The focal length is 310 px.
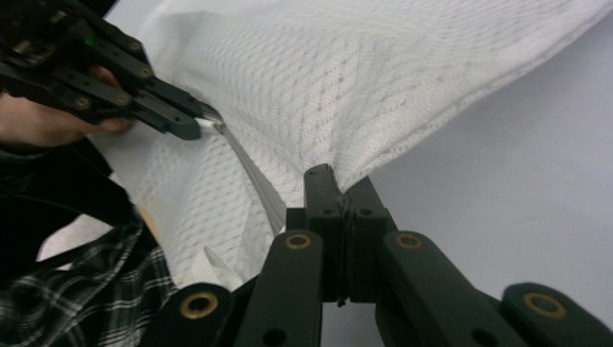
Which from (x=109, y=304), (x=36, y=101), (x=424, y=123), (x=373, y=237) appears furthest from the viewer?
(x=109, y=304)

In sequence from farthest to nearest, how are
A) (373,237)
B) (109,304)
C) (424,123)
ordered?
(109,304)
(424,123)
(373,237)

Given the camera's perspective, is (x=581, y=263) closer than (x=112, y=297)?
Yes

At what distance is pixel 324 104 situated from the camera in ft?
0.488

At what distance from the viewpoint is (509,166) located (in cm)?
13.9

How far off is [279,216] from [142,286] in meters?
0.180

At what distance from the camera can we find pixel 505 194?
0.447 feet

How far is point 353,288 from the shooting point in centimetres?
8.0

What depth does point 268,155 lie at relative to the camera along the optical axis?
17.3cm

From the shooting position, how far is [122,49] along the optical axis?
19.2 centimetres

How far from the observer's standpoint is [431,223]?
0.146 meters

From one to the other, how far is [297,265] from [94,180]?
546 millimetres

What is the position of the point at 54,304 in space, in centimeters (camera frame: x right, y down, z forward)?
(-20.2, 10.5, 25.1)

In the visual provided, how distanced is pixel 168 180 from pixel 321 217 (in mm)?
170

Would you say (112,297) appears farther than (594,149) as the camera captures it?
Yes

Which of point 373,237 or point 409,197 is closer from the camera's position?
point 373,237

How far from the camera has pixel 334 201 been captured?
0.089 meters

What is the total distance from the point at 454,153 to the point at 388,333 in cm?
10.7

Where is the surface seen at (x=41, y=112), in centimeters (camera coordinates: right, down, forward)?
(-17.9, -4.2, 21.1)

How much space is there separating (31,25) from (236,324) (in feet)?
0.683

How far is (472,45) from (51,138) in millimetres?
280

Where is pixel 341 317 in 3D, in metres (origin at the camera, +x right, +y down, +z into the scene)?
(0.018, 0.068, 0.149)

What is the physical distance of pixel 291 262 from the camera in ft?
0.215
